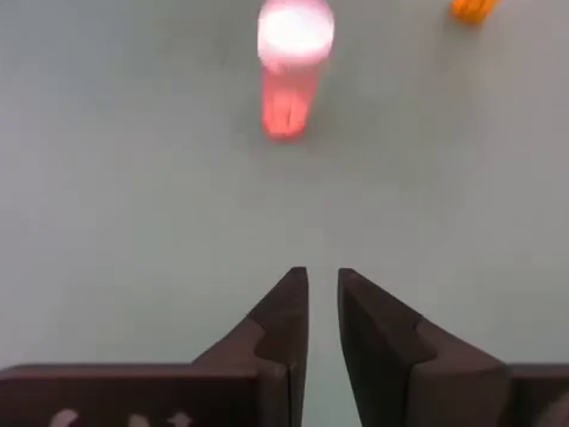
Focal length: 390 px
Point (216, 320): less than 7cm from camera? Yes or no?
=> No.
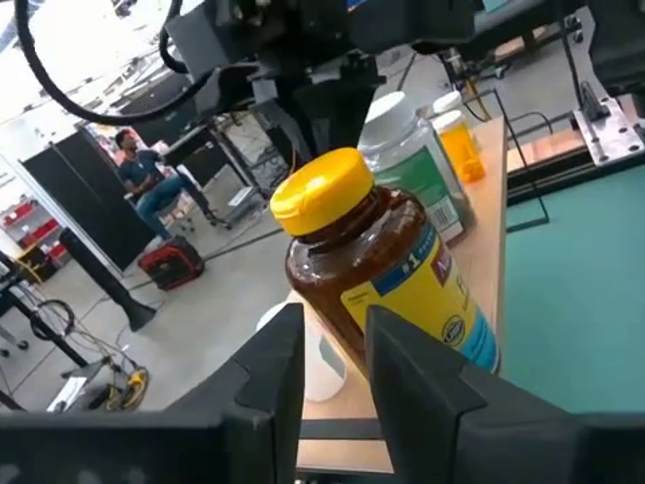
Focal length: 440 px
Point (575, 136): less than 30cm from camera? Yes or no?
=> No.
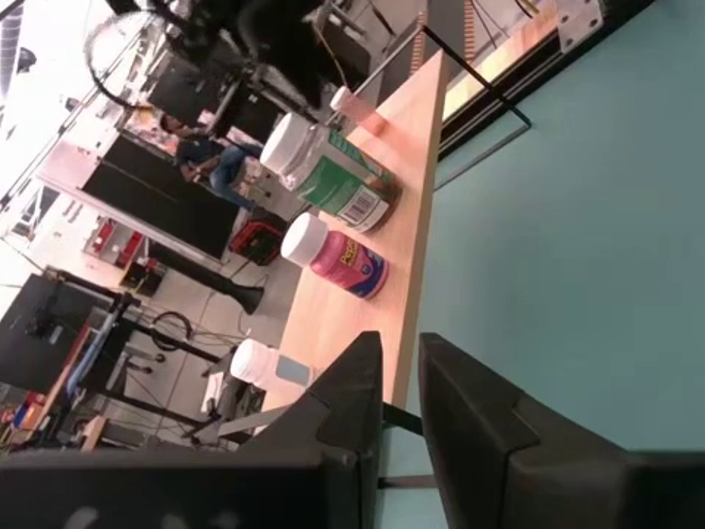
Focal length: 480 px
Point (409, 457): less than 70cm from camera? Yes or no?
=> Yes.
